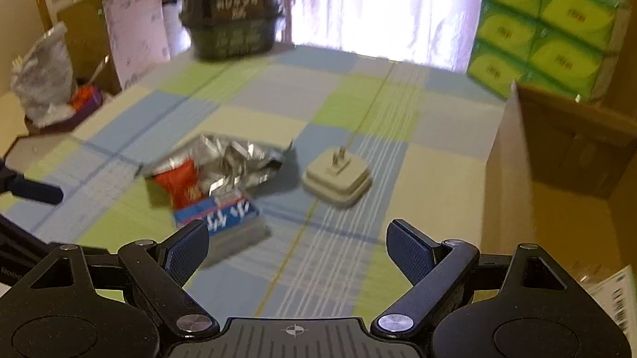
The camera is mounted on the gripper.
Which object has the smaller footprint in reality, the dark green lidded tub located at [231, 17] or the white plug adapter located at [338, 180]?
white plug adapter

is the silver foil bag located at [236, 166] closer to the camera than the dark green lidded tub located at [231, 17] or farther? one word please
closer

In comparison to the white plug adapter located at [338, 180], how is the dark green lidded tub located at [231, 17] placed relative to the camera: closer or farther?
farther

